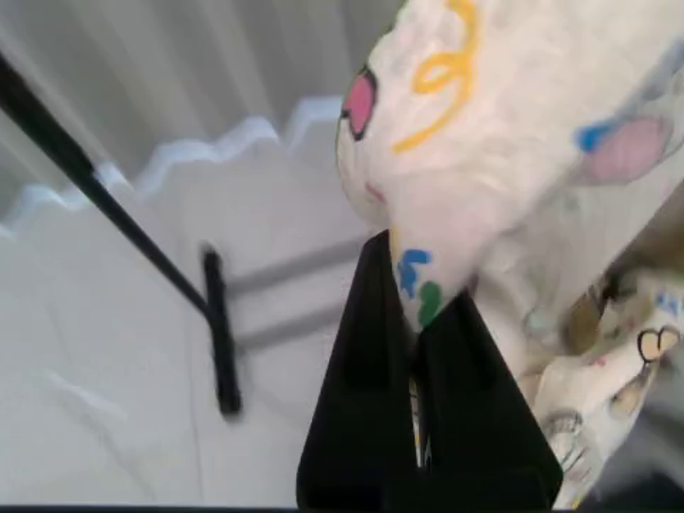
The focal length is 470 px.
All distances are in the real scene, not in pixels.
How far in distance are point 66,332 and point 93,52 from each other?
25.52 inches

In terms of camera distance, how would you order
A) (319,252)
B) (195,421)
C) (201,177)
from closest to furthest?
(195,421), (319,252), (201,177)

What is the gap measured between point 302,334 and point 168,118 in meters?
0.747

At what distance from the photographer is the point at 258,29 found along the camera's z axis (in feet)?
3.694

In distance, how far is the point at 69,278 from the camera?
1137mm

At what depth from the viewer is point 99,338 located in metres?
1.032

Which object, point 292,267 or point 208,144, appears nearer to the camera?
point 292,267

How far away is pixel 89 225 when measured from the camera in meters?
1.224

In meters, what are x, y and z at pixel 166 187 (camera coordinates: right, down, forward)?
(-0.467, -0.183, 1.259)

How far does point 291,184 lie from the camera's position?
46.75 inches

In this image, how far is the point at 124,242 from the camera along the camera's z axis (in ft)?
3.843

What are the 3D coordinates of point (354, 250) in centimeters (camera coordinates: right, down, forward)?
(3.0, -1.3, 104.2)

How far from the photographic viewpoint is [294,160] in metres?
1.232

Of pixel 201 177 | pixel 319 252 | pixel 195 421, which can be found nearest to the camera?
pixel 195 421

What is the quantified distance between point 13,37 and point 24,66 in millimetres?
66

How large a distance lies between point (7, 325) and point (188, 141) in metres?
0.641

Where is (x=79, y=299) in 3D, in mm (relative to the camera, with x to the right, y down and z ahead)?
(-609, 102, 1098)

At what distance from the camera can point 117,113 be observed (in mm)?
1214

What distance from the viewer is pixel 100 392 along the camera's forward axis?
0.960 meters

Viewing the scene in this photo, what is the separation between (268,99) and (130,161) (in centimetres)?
41.9

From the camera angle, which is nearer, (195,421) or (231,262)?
(195,421)

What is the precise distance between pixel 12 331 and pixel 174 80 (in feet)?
2.310
